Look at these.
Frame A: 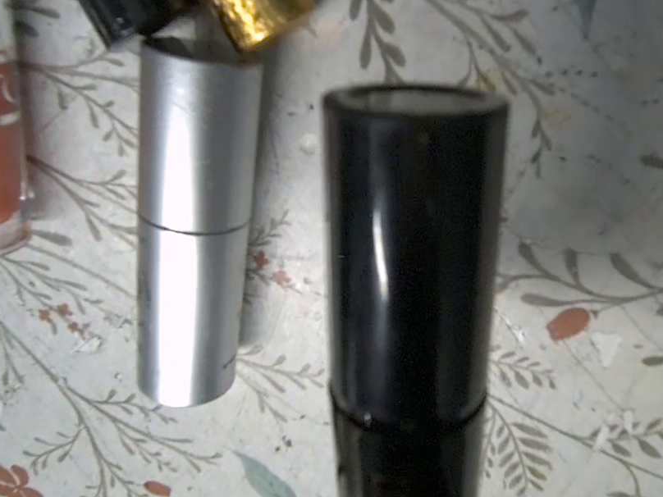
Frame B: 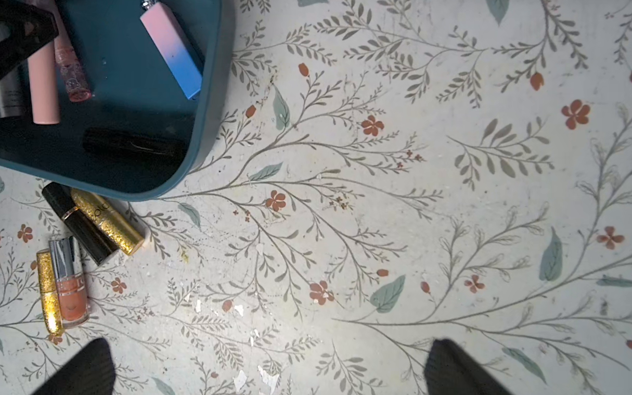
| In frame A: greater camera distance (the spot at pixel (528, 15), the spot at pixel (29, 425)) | spot at pixel (29, 425) |
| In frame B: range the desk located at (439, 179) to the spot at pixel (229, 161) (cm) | 15.9 |
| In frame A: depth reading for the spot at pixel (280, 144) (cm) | 12.9 |
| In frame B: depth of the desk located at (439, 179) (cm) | 26.3 |
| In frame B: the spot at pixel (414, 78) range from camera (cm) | 25.2 |
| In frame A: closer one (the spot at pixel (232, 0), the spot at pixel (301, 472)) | spot at pixel (232, 0) |
